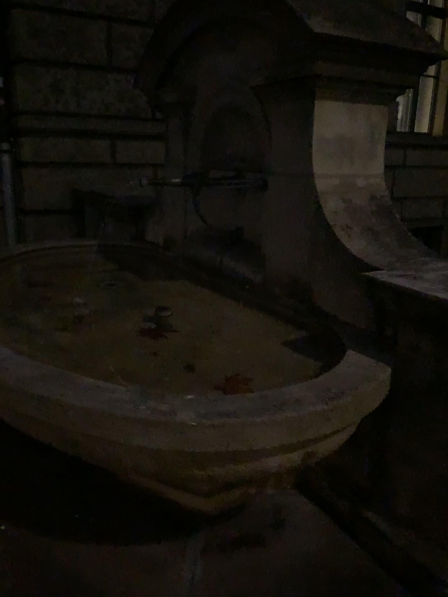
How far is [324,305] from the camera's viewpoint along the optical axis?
2070mm

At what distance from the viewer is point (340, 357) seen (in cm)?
198

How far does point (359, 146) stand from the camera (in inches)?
84.7

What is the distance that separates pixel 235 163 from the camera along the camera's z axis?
8.93 feet

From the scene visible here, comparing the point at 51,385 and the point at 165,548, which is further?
the point at 165,548

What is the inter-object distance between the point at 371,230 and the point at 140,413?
4.10ft

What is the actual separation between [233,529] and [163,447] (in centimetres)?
88

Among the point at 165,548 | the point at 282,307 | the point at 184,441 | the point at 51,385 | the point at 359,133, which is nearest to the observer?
the point at 184,441

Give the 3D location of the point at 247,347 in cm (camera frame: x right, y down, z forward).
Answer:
(13, 31, 274)

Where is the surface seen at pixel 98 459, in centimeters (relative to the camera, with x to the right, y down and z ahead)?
(-38, 51, 152)

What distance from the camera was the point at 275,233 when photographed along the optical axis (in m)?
2.33

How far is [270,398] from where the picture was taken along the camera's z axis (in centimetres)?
139

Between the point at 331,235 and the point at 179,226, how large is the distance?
5.08 ft

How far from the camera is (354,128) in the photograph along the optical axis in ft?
6.96

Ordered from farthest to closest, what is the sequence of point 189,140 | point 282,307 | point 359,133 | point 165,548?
point 189,140, point 282,307, point 359,133, point 165,548

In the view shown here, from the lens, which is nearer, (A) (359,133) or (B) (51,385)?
(B) (51,385)

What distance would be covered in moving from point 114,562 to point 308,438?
0.92 metres

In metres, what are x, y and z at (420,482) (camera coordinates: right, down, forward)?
(0.67, 0.65, 1.68)

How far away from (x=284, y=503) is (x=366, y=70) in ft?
5.91

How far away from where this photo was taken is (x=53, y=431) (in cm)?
153

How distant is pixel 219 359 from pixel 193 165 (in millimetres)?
1199

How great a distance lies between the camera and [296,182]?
2121mm
